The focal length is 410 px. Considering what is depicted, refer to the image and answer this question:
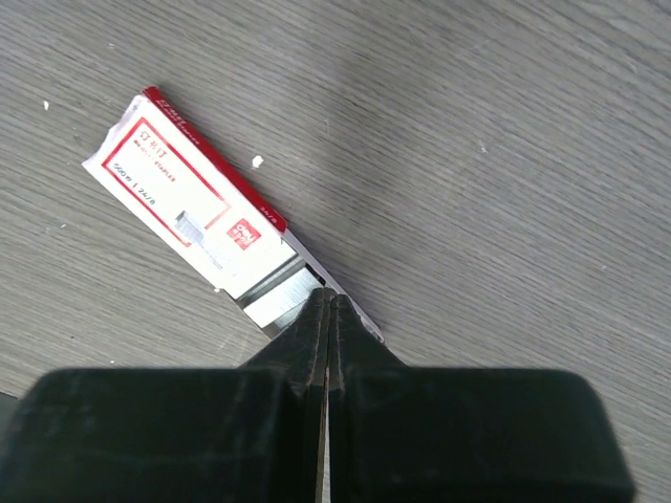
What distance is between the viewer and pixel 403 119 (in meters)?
0.142

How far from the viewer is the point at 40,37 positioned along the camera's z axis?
0.459ft

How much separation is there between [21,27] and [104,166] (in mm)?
52

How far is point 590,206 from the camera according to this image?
150 mm

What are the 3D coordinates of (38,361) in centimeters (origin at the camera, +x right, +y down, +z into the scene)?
(-15.6, 5.7, 21.2)

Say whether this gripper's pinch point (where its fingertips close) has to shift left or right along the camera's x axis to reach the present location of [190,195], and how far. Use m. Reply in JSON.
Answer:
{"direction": "left", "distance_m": 0.051}

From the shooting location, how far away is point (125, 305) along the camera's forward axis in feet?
0.624

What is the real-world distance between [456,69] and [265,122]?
0.067m

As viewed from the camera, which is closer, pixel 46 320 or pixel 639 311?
pixel 639 311

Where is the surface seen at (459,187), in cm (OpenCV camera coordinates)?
(4.5, -2.4, 15.1)

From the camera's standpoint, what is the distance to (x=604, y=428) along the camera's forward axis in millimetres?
32

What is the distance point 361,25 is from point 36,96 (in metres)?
0.121

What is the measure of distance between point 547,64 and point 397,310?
0.106 metres

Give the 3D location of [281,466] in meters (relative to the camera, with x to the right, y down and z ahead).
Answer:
(-0.006, 0.025, 0.047)

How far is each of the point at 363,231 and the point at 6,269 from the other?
165mm

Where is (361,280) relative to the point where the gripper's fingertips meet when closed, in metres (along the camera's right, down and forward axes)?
(0.013, -0.006, 0.023)

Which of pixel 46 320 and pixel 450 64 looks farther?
pixel 46 320

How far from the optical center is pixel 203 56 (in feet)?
0.453

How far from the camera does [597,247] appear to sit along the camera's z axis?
0.157m

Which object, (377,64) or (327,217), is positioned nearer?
(377,64)

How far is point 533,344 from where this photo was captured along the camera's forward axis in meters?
0.180

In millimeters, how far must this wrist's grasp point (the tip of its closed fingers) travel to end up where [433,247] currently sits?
47

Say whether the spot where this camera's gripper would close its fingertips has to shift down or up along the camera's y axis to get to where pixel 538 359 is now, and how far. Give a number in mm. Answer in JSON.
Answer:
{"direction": "down", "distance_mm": 31}

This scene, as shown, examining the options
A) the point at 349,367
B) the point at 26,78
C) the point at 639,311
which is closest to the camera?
the point at 349,367

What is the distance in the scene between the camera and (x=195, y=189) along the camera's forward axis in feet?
0.483

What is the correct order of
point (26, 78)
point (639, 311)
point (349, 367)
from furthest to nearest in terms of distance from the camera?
1. point (639, 311)
2. point (26, 78)
3. point (349, 367)

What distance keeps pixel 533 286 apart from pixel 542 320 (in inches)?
0.71
